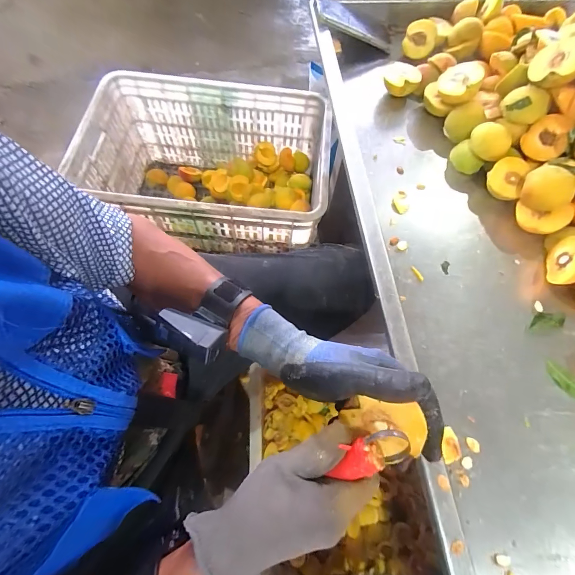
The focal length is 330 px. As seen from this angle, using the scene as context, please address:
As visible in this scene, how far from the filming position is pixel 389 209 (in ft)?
1.599

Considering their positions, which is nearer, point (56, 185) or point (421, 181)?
point (56, 185)

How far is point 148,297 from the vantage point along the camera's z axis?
0.342 m

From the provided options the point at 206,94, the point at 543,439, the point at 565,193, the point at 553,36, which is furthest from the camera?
the point at 206,94

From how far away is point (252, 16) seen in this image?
1.362m

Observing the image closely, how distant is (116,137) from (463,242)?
80.1 centimetres

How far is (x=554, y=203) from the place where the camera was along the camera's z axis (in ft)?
1.489

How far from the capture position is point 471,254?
1.516 feet

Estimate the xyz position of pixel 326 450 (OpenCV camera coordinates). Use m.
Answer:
(0.029, 0.122, 0.247)

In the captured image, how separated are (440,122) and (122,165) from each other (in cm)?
73.3

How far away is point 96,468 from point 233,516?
0.097 m

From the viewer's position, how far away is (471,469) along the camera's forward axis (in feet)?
1.167

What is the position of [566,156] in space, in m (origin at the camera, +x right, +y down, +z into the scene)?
(0.394, -0.185, 0.467)

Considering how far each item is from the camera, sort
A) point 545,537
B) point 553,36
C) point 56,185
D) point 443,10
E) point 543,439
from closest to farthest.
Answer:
point 56,185
point 545,537
point 543,439
point 553,36
point 443,10

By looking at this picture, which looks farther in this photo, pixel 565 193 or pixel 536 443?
pixel 565 193

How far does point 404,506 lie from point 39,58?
1772 millimetres

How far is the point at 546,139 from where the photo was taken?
487 mm

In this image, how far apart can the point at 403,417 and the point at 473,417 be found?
0.184 m

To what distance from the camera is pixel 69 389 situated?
217 millimetres

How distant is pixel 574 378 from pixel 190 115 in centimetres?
91.2

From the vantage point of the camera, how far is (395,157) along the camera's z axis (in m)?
0.535

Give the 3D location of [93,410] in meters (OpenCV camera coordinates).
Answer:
(-0.132, 0.083, 0.225)

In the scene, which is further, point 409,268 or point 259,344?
point 409,268
